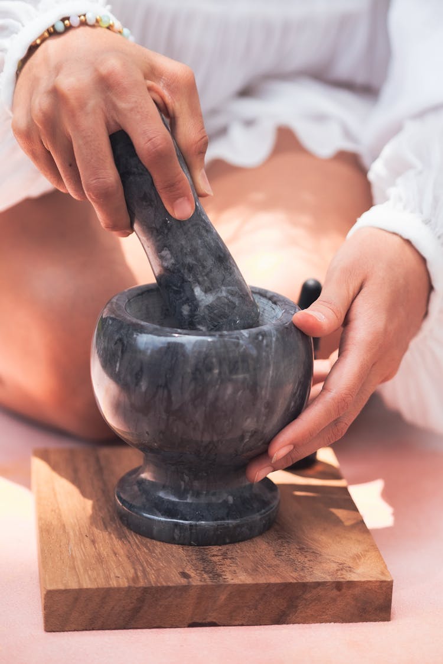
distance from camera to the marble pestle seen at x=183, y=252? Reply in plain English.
It's roughly 0.592 m from the lens.

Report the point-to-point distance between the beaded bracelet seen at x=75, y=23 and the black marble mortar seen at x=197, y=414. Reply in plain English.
About 0.213 m, straight-line.

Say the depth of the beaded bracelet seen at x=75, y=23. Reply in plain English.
0.619 m.

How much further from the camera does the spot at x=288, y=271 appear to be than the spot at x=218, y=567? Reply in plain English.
Just about 0.194 m.

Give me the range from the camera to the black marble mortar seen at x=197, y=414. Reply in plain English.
Maybe 0.561 m.

